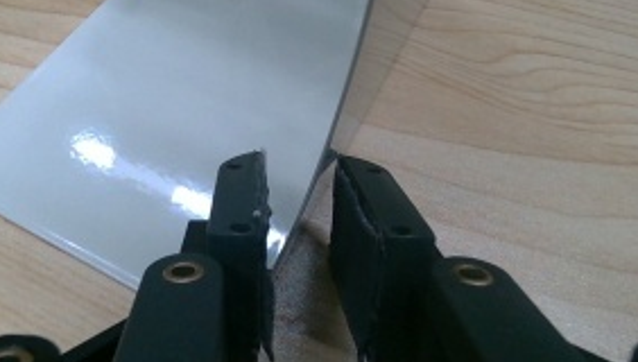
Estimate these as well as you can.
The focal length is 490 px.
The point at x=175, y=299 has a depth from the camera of 6.3 centimetres.
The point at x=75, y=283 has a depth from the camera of 10.1 centimetres.
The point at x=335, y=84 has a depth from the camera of 13.9 centimetres.
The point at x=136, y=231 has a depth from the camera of 10.9 centimetres.
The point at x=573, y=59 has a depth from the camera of 15.8 centimetres.
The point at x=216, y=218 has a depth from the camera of 7.7 centimetres.
